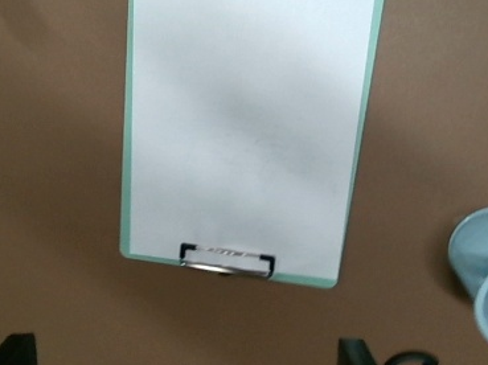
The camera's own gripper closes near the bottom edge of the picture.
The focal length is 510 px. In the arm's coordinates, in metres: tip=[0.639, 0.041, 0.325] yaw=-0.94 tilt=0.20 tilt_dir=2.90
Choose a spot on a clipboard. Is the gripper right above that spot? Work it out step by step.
Clipboard: at (253, 39)
Going straight down, the gripper lands at: (264, 143)
Gap right in the picture ≈ -0.010 m
Gap up in the picture ≈ 0.095 m
Picture right, in the arm's axes = (cos(yaw), sin(yaw)) = (cos(-0.94), sin(-0.94)) = (0.590, -0.808)
Picture up, in the arm's axes = (-sin(yaw), cos(yaw)) = (0.808, 0.590)
Move = gap right · picture right + gap up · picture up = -0.010 · (0.590, -0.808) + 0.095 · (0.808, 0.590) = (0.071, 0.064) m
Target = tip + move = (0.639, 0.041) + (0.071, 0.064) = (0.710, 0.105) m
Distance to move = √(0.071² + 0.064²) = 0.096 m
Lined up (within 0.02 m)? 0.096 ≥ 0.02, so no
